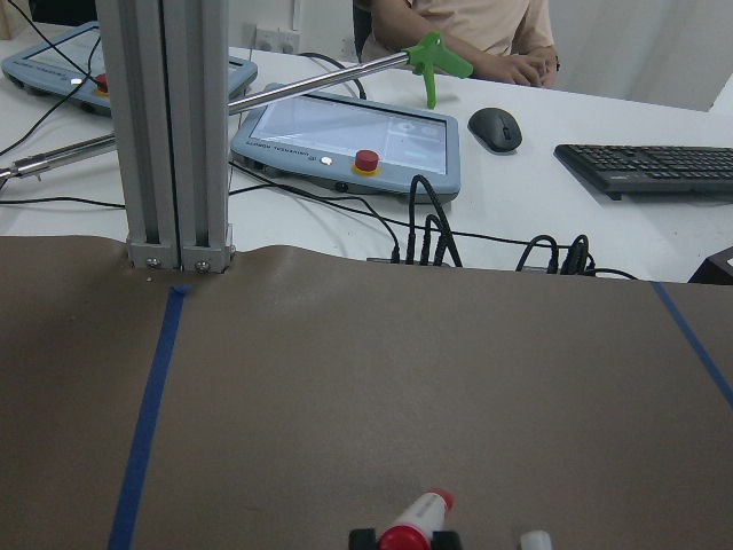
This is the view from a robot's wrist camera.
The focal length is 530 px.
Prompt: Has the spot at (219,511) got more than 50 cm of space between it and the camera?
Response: no

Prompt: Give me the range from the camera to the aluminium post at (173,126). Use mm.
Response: Maybe 307 mm.

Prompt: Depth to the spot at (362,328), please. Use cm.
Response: 37.7 cm from the camera.

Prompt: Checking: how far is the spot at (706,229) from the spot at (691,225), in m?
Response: Approximately 0.023 m.

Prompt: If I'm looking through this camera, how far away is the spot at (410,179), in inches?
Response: Looks like 26.4 in.

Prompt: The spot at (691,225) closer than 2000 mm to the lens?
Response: yes

